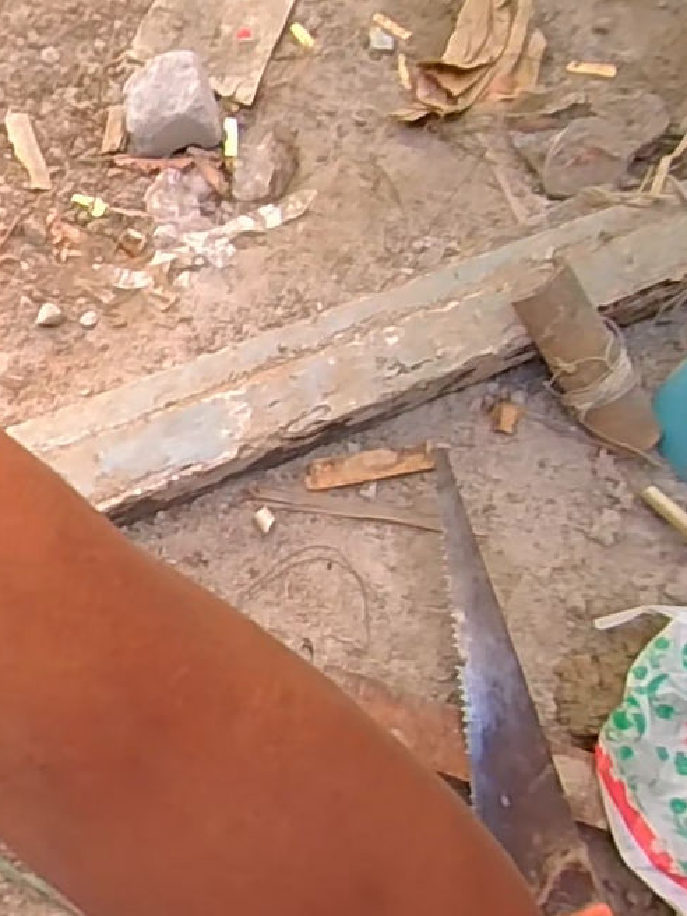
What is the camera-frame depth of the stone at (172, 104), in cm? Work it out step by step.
Edges: (170, 50), (170, 156)
Physical span parallel to the image plane ~ 12.0 cm
Span in the image = 156 - 50 = 106 px
Focal length ~ 820 px
Depth = focal length * physical span / span in the image = 820 * 12.0 / 106 = 92.8 cm
